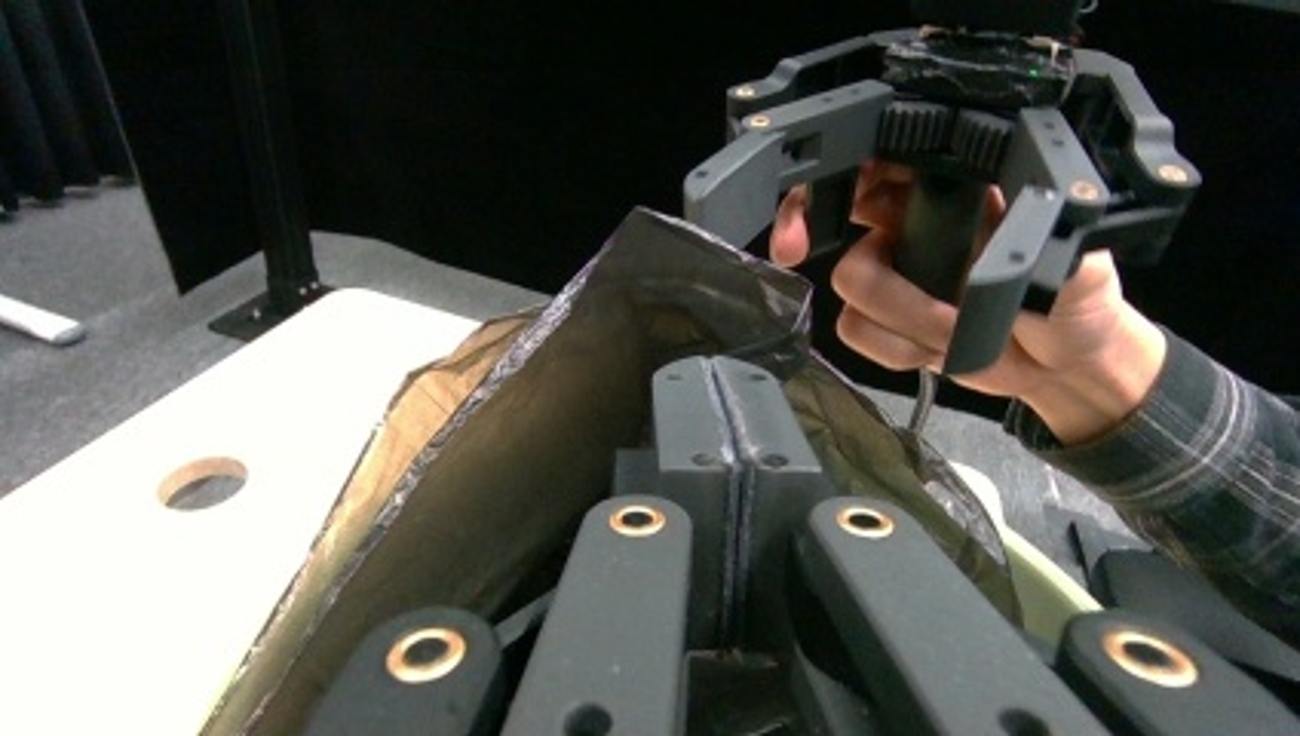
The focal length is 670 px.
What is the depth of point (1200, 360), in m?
0.263
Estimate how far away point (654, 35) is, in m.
1.148
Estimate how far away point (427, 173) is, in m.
1.447
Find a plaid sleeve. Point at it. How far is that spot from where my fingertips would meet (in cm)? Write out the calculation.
Where the fingertips would meet: at (710, 406), depth: about 11.2 cm
Plaid sleeve: at (1194, 467), depth: about 26.5 cm
Forward = object depth - fingertip depth = 26.5 - 11.2 = 15.3 cm
Right of the fingertips: about 20.9 cm
Down from the fingertips: about 3.4 cm
Total distance = sqrt(forward^2 + right^2 + down^2) = sqrt(15.3^2 + 20.9^2 + 3.4^2) = 26.1 cm
